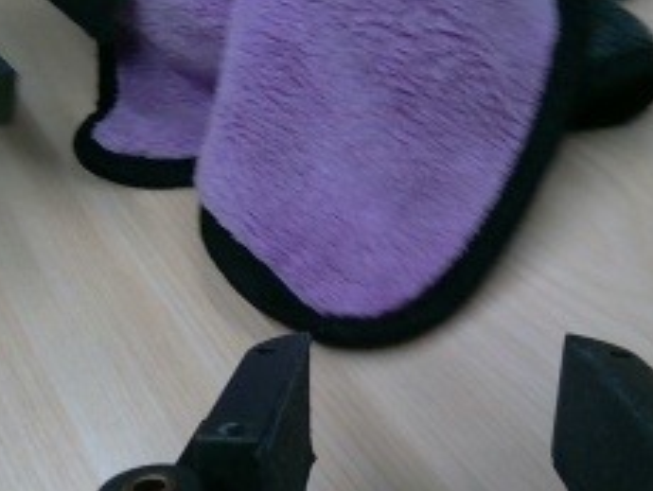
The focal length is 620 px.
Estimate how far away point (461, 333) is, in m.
0.148
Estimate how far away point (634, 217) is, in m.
0.163
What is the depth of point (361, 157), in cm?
16.4
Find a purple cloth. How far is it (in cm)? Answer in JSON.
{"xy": [381, 86], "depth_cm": 16.1}
